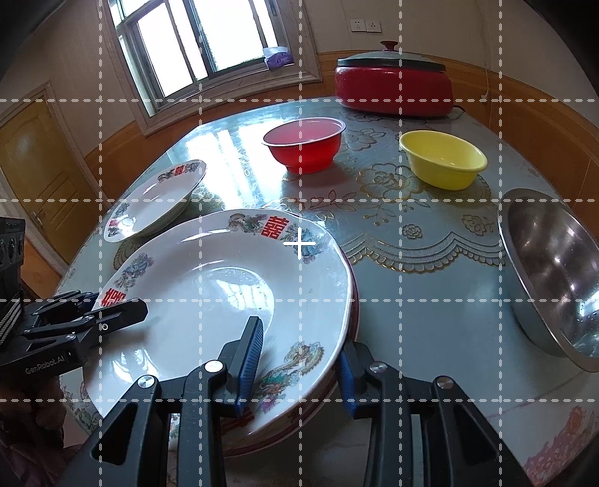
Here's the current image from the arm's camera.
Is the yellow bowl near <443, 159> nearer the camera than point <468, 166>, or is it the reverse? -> point <468, 166>
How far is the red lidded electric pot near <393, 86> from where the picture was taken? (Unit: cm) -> 36.2
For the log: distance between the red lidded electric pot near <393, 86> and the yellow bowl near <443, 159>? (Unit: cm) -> 26.1
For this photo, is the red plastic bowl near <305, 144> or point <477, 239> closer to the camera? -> point <477, 239>
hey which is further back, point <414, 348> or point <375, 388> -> point <414, 348>
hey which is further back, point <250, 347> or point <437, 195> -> point <437, 195>
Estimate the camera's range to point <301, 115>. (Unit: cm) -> 53.0
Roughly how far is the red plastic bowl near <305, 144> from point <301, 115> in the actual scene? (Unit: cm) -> 38.4
